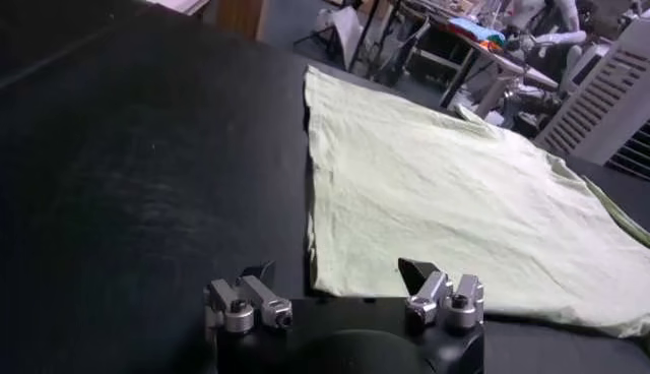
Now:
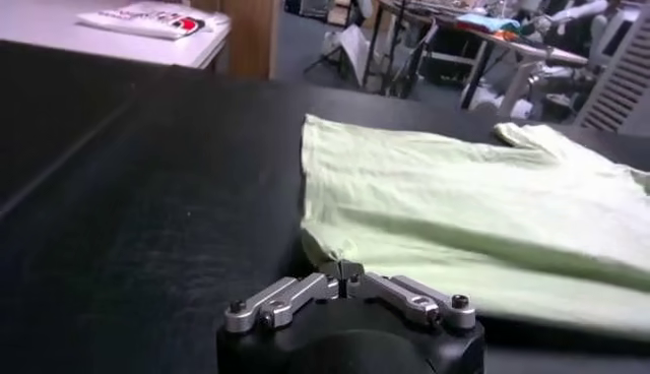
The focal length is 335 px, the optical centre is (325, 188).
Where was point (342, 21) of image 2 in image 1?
[339, 1]
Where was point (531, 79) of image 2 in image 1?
[507, 94]
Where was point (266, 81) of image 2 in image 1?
[253, 41]
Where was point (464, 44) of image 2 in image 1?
[453, 47]
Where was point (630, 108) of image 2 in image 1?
[583, 135]
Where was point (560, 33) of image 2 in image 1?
[540, 55]
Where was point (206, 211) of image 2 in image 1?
[172, 148]
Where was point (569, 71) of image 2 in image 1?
[541, 93]
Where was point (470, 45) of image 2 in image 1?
[458, 50]
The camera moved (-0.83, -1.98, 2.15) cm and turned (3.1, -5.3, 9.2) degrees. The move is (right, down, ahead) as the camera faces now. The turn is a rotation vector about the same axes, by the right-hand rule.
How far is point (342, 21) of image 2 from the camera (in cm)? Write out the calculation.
In image 1: (339, 1)
Lens distortion: small
Corrected for the turn = (339, 1) rotated by (-3.1, 5.3, -9.2) degrees = (341, 21)
Parallax in x = 341 - 342 = -1 px, too small to triangulate
Estimated depth: about 546.3 cm
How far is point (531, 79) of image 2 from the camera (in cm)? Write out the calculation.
In image 1: (507, 94)
Lens distortion: small
Corrected for the turn = (507, 94) rotated by (-3.1, 5.3, -9.2) degrees = (529, 77)
Parallax in x = 529 - 531 = -2 px, too small to triangulate
Estimated depth: about 194.3 cm
